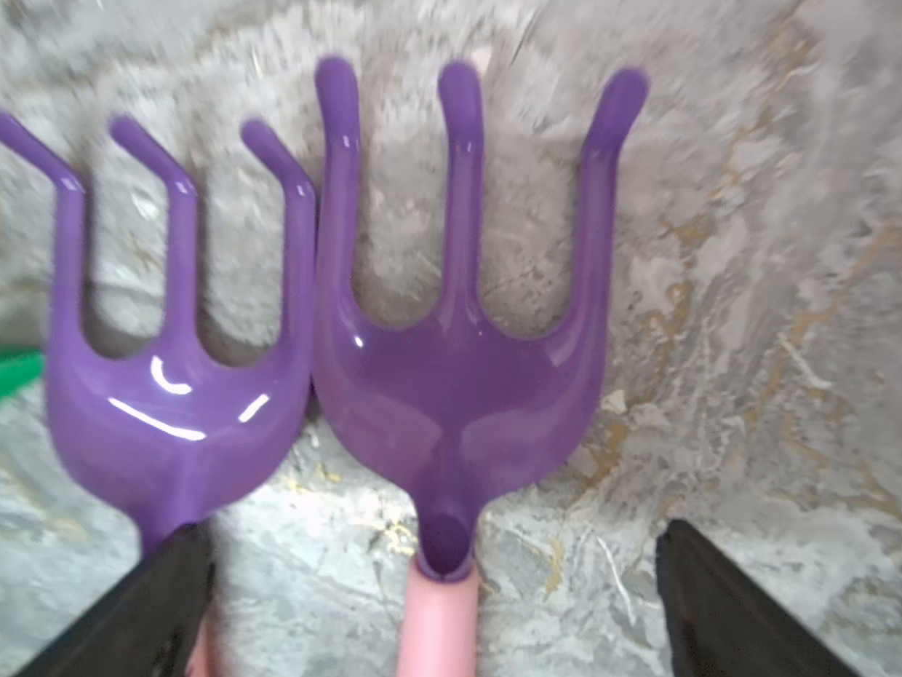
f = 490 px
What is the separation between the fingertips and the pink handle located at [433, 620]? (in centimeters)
Approximately 3.1 cm.
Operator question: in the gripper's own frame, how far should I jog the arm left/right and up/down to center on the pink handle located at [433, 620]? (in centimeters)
0.1 cm to the left; 3.0 cm down.
